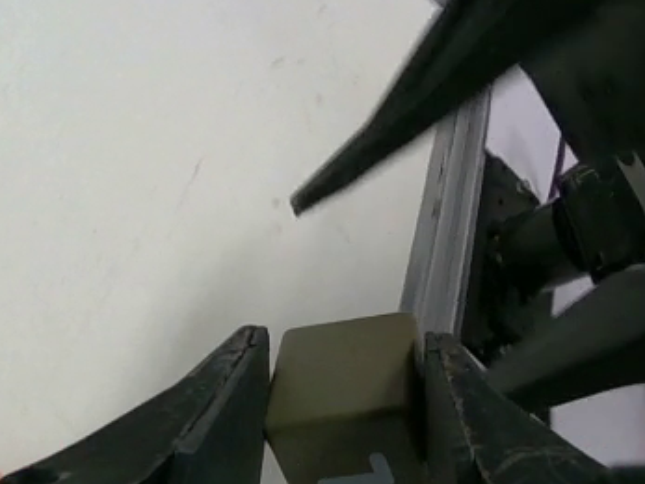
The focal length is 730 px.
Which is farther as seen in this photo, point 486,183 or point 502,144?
point 502,144

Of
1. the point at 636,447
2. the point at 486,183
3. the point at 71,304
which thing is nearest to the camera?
the point at 71,304

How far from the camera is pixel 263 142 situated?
1.404 feet

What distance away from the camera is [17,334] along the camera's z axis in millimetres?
288

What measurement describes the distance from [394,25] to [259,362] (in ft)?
1.659

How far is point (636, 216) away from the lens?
446 millimetres

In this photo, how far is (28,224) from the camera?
30.9 centimetres

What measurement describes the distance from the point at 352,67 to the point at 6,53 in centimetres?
25.2

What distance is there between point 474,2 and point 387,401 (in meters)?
0.088

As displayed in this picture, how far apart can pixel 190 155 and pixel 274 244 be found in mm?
65

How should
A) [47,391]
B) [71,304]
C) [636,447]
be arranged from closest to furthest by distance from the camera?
[47,391]
[71,304]
[636,447]

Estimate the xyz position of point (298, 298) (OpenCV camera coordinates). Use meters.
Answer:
(-0.013, 0.031, 0.400)

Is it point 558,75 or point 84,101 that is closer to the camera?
point 558,75

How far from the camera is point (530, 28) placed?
142 millimetres

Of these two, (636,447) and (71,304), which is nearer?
(71,304)

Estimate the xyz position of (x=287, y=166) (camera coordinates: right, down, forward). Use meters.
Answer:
(-0.020, -0.044, 0.435)

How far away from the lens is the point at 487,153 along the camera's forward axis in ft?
1.972

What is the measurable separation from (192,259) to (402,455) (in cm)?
24.0

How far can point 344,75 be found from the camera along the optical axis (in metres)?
0.512

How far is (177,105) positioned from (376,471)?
0.292 metres

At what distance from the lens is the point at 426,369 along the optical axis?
0.415 feet

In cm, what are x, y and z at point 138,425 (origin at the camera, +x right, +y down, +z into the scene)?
(-2.3, 2.3, 9.4)

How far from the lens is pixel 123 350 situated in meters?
0.316
